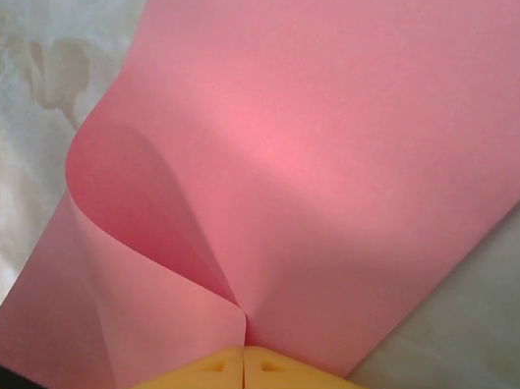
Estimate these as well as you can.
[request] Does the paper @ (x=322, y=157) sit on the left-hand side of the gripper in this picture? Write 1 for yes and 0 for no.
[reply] 0
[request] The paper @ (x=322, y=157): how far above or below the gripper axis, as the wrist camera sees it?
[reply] 51 millimetres up
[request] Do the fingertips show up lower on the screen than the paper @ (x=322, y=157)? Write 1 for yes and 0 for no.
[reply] 1
